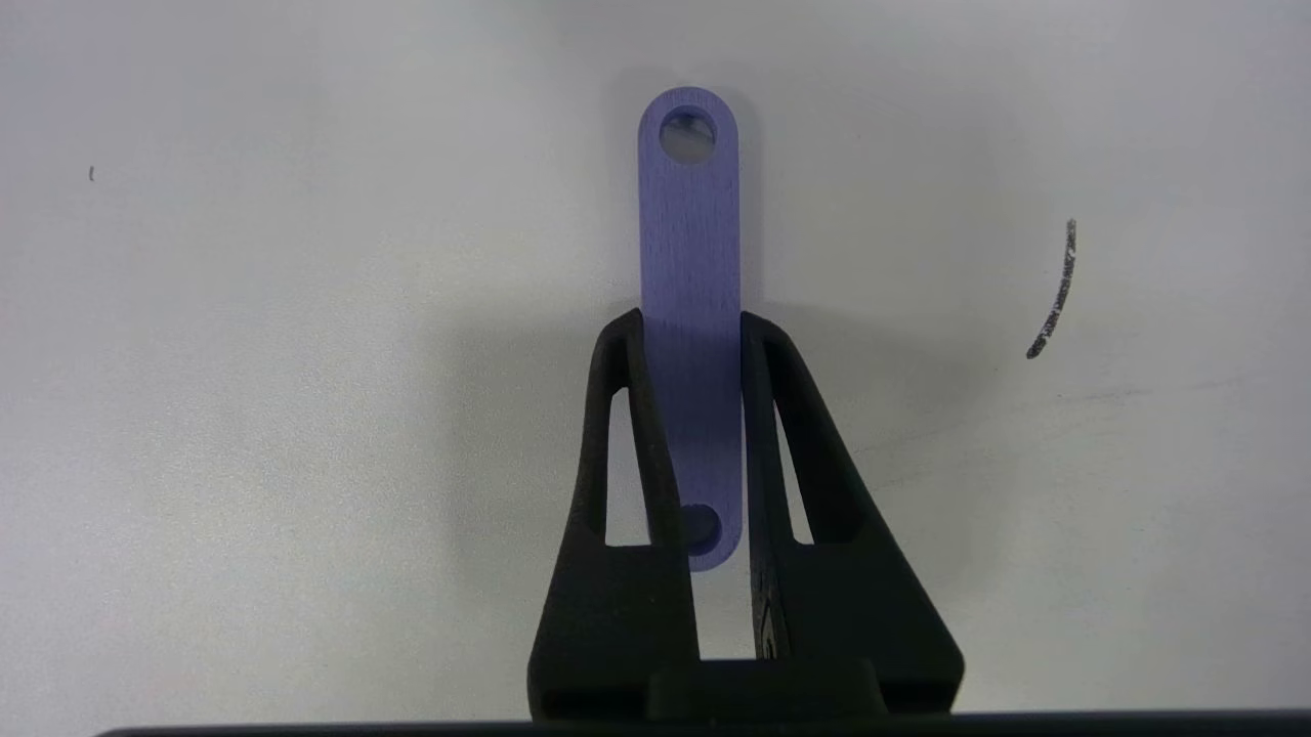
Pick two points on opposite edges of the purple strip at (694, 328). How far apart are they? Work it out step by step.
Physical size ~ 1.6 cm
Edges: (644, 330), (739, 328)
Apparent size = sqrt((739 - 644)**2 + (330 - 328)**2) = 95 px
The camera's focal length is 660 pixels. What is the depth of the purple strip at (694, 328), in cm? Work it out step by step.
Distance = focal length * physical size / apparent size = 660 * 1.6 / 95 = 11.1 cm
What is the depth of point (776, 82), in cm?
12.1
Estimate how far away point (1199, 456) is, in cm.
12.7
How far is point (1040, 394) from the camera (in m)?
0.126
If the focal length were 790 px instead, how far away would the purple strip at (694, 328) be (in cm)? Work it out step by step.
Distance = focal length * physical size / apparent size = 790 * 1.6 / 95 = 13.3 cm
